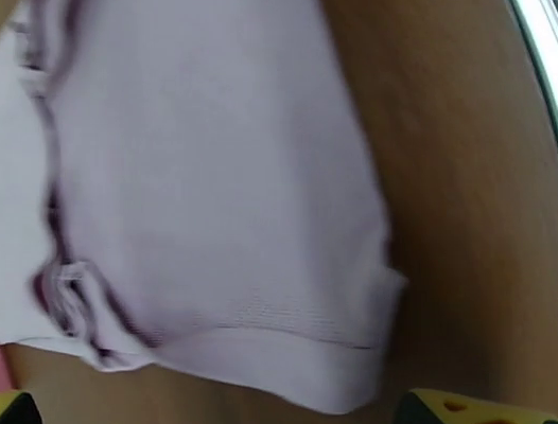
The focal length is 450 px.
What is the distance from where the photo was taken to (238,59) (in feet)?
0.559

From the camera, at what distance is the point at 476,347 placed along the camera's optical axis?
0.449ft

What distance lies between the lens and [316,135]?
6.24 inches

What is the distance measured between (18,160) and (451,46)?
0.285 m

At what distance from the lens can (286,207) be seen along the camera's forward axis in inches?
6.67

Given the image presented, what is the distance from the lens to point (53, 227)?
0.850 feet

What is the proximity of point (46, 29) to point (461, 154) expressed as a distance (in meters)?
0.249

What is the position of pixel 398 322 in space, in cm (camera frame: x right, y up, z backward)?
(4.3, -3.9, -15.2)

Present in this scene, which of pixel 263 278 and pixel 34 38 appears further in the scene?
pixel 34 38

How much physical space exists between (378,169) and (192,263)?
0.097 metres

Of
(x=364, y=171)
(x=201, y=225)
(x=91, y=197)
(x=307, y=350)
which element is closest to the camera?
(x=364, y=171)

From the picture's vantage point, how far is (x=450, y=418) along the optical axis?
0.075 meters

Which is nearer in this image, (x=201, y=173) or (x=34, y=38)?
(x=201, y=173)

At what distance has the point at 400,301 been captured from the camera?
15.0cm

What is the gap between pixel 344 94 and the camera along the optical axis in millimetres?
150

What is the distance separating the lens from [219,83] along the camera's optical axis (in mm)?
177

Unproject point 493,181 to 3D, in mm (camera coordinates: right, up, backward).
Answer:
(68, 9, -128)

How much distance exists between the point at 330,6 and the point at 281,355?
0.451ft

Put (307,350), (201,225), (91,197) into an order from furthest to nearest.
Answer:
1. (91,197)
2. (201,225)
3. (307,350)

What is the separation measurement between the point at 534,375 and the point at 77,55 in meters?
0.271

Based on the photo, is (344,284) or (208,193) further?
(208,193)

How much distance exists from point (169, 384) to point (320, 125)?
160mm

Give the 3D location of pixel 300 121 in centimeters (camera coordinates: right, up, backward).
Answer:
(0.8, 3.3, -16.1)
